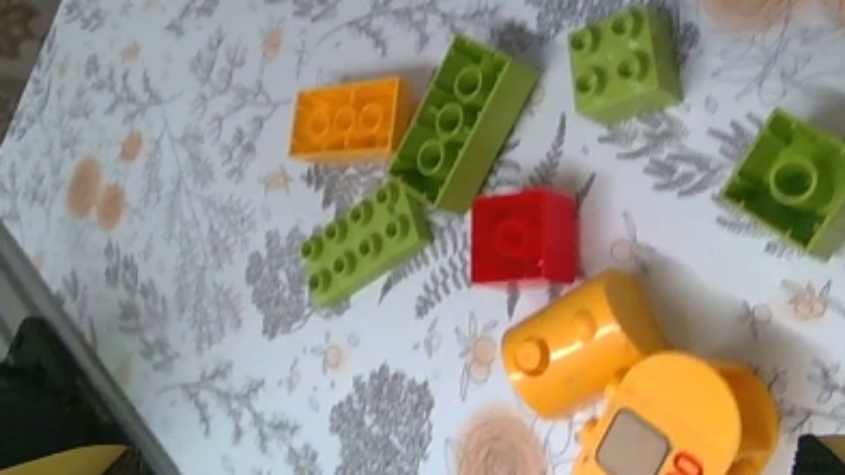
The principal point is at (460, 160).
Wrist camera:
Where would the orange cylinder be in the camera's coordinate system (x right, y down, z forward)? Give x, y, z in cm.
(3.7, 5.5, 25.9)
